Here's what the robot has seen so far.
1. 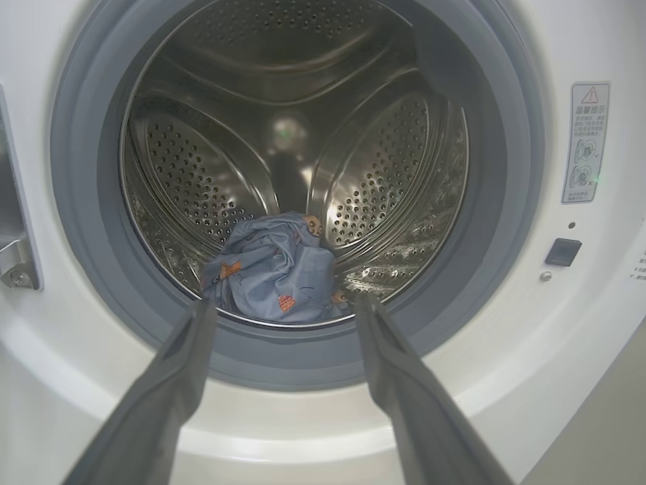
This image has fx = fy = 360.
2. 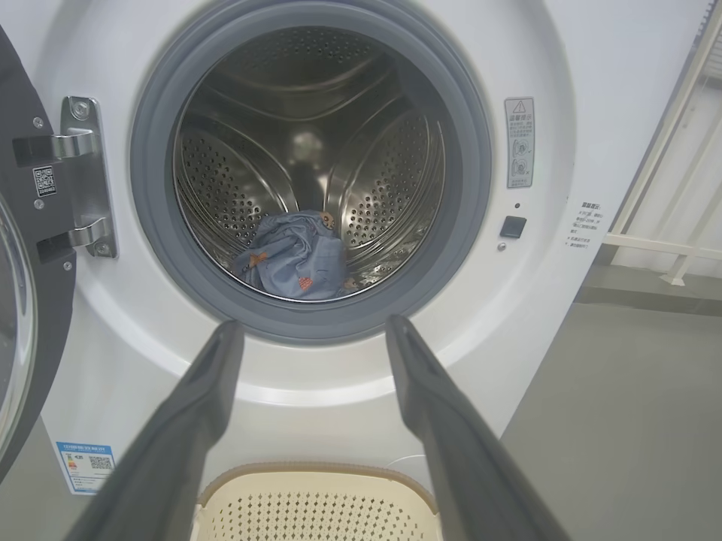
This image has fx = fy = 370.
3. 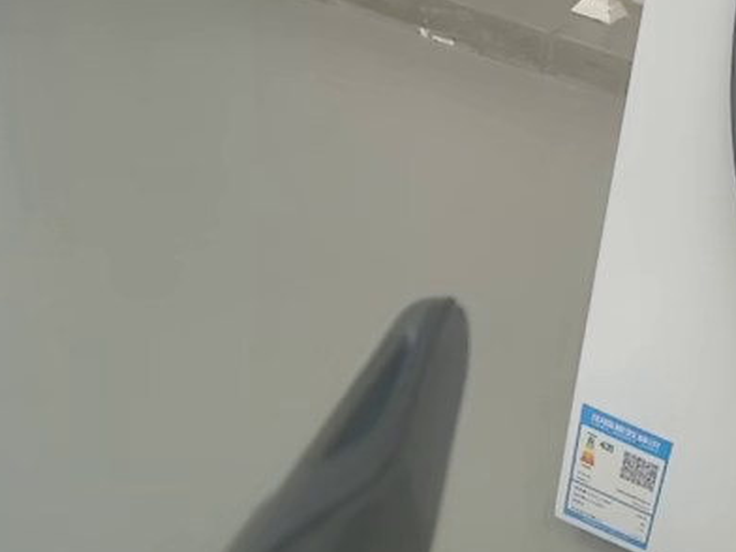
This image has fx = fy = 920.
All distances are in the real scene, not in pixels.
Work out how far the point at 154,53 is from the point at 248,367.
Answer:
26 inches
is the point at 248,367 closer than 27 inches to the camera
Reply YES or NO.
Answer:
NO
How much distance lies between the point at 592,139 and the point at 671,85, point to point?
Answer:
30 inches
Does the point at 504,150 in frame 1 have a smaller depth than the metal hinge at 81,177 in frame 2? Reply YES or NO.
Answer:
YES
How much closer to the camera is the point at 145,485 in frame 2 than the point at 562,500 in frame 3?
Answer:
24 inches
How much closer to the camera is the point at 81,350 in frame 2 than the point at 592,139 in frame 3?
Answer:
34 inches
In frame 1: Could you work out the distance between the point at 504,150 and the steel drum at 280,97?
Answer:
15 inches
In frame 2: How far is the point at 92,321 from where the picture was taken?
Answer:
13 inches
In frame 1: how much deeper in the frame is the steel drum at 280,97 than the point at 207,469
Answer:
8 inches
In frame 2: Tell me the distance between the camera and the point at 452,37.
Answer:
12 inches
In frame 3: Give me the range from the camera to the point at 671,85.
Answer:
18 inches
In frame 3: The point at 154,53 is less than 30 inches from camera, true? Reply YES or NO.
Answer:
NO
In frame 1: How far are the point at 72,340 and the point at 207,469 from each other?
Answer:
7 inches
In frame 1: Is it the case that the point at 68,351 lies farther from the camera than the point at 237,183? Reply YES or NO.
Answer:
NO
